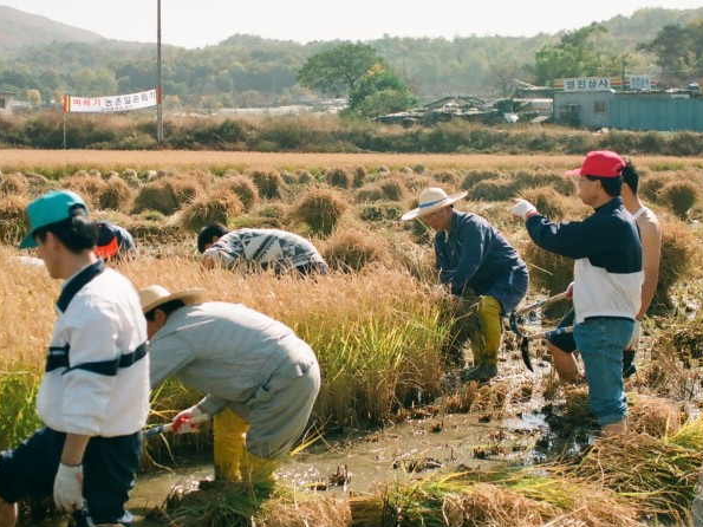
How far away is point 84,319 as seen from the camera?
360 cm

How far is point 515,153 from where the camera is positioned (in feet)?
148

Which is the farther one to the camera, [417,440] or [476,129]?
[476,129]

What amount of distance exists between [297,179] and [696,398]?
18.6 meters

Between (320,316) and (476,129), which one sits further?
(476,129)

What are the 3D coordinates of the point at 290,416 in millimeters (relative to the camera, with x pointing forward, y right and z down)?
(4991, -295, 734)

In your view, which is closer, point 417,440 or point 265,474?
point 265,474

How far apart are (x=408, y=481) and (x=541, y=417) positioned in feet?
6.67

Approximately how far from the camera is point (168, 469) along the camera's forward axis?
5.80 metres

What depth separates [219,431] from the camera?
5245 mm

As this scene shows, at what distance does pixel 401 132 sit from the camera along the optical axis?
49.6 m

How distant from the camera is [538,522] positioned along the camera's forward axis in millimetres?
4738

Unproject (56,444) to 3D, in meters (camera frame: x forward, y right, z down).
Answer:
(3.95, -1.12, 0.69)

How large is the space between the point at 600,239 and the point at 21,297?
3444mm

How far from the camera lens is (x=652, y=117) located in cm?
5305

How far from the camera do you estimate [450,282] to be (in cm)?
810

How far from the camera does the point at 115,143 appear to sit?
4481 centimetres

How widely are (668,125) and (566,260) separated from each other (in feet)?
143

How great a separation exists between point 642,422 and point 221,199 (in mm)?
12061

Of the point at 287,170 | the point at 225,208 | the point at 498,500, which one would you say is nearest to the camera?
the point at 498,500

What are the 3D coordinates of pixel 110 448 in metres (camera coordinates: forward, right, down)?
(3.87, -0.90, 0.69)

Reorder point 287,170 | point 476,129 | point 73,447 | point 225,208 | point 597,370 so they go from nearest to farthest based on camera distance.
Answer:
point 73,447, point 597,370, point 225,208, point 287,170, point 476,129

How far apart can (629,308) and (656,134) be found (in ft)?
135
